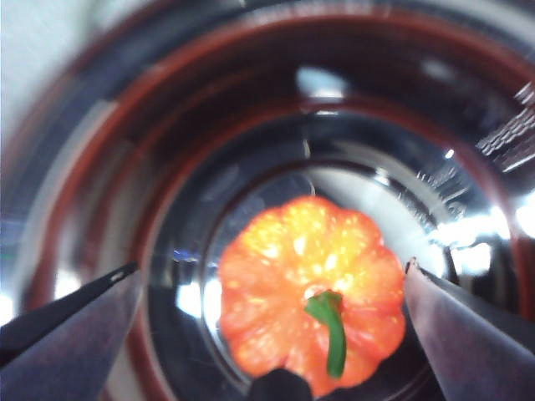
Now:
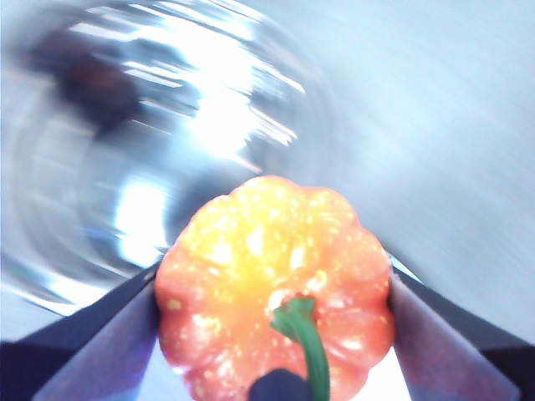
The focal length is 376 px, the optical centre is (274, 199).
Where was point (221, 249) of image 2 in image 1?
moved
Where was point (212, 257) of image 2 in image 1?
moved
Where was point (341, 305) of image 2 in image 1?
moved
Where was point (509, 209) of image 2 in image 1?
out of view
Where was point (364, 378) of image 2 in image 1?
moved
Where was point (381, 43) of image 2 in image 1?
out of view
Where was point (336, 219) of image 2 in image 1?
moved
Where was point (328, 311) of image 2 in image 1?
moved
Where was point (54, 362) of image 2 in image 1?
on the gripper
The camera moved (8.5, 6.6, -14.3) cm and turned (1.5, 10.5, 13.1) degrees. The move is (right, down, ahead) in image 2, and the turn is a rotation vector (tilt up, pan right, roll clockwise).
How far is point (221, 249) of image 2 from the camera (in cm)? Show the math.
In image 1: it moved, so can't triangulate
Depth by eye ≈ 10.2 cm
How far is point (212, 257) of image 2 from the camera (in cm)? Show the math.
In image 1: it moved, so can't triangulate
Depth by eye ≈ 10.1 cm
